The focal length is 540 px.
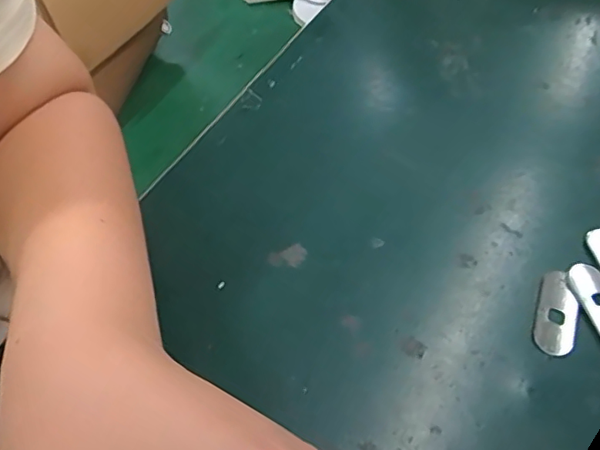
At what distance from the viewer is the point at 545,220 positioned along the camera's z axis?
1.060ft

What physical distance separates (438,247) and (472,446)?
10.9 cm

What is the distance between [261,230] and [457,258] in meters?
0.11

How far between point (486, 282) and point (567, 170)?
0.10 m

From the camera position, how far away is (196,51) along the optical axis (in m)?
1.54

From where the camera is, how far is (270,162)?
0.36 metres

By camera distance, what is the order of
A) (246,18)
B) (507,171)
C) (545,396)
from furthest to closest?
(246,18), (507,171), (545,396)

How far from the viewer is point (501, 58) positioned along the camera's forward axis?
0.41m

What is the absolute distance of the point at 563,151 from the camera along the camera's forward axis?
356mm

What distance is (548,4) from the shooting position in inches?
17.97

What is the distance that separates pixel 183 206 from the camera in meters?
0.33

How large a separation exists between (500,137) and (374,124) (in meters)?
0.08

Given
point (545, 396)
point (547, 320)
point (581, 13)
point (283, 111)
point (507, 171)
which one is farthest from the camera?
point (581, 13)

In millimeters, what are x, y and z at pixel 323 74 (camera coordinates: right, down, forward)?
(18, -114, 412)

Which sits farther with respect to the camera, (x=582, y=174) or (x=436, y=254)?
(x=582, y=174)

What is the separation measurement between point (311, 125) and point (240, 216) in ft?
0.32

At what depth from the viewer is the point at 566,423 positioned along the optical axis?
0.818ft

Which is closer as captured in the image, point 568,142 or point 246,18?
point 568,142

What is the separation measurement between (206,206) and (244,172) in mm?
40

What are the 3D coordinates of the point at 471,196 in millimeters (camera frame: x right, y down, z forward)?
(104, -18, 336)

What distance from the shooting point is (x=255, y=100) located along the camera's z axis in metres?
0.39

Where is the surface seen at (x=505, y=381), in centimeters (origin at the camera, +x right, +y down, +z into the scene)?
(9.7, 7.4, 26.3)
